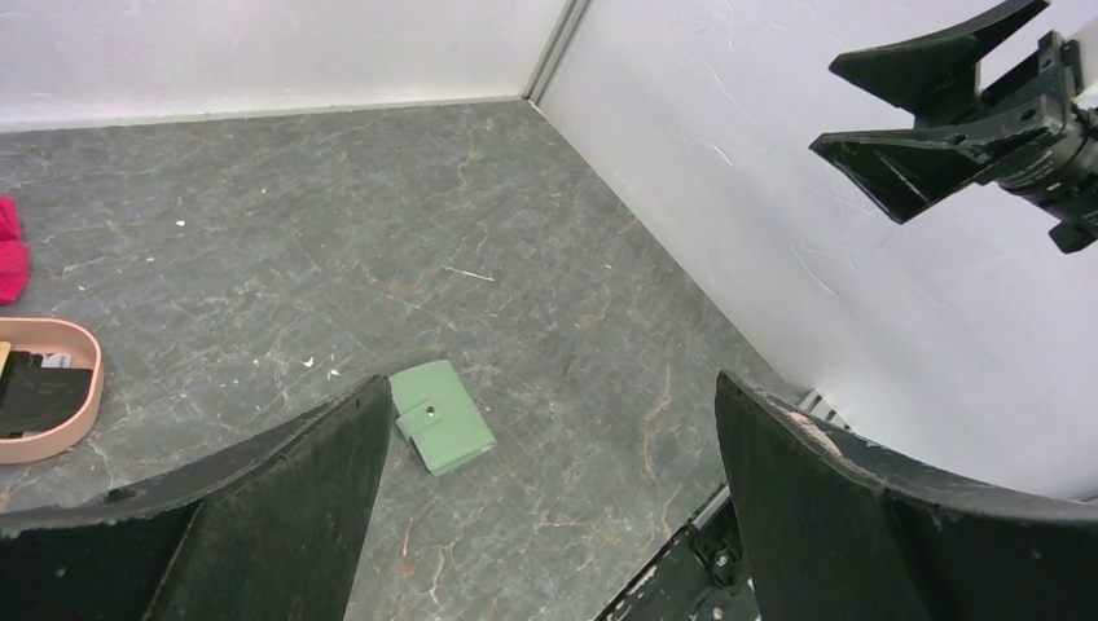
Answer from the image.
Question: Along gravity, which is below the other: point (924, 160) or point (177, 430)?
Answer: Point (177, 430).

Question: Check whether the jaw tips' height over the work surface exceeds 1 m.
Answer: No.

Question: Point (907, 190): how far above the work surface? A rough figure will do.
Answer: 0.40 m.

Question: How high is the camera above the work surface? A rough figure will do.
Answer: 0.50 m.

